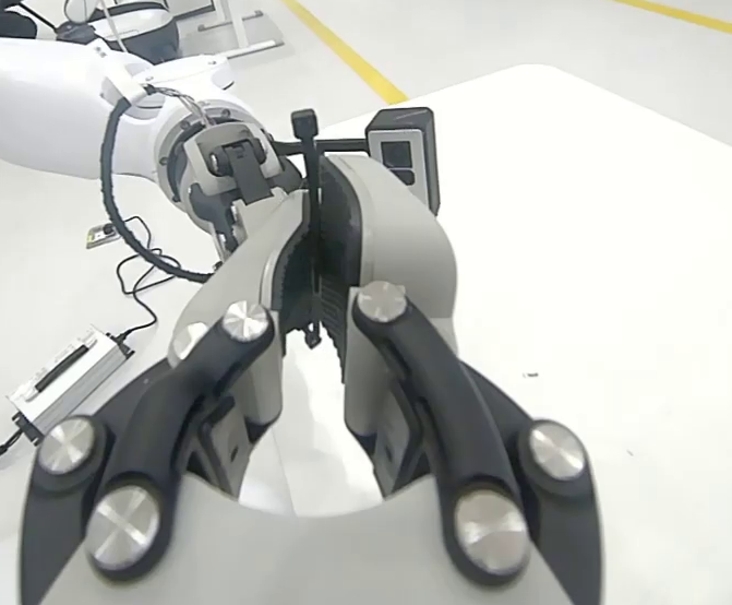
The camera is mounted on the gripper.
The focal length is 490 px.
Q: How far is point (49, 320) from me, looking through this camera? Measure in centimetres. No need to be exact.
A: 144
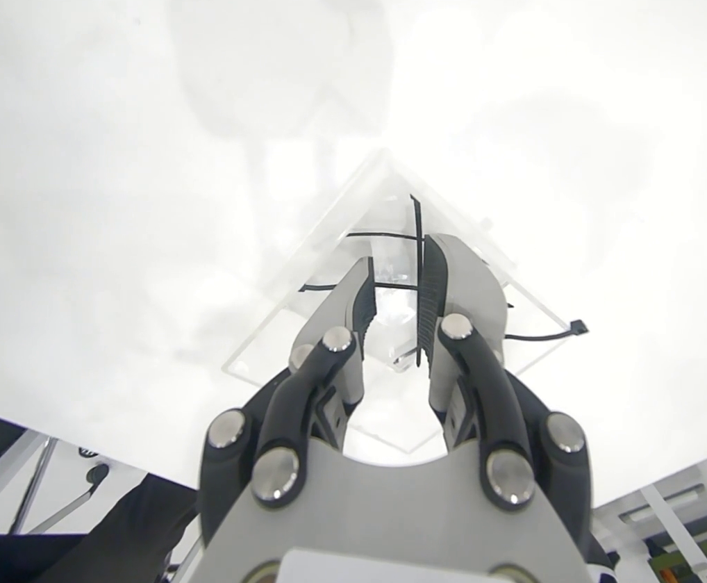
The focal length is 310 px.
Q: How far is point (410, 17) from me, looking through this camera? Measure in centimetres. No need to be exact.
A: 9
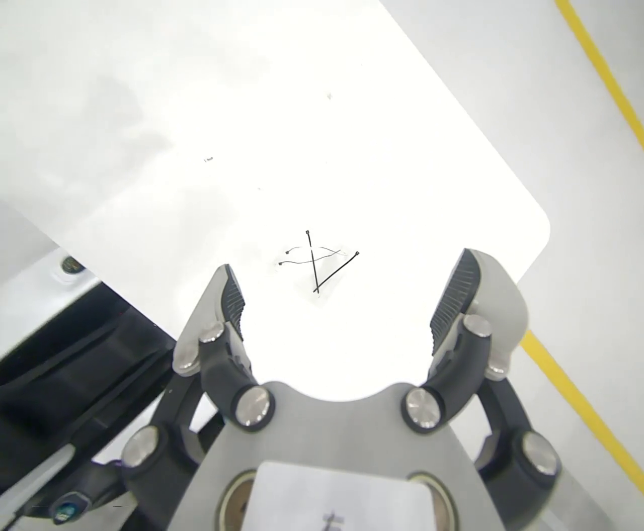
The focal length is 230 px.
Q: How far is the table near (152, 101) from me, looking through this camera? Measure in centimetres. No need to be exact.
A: 31
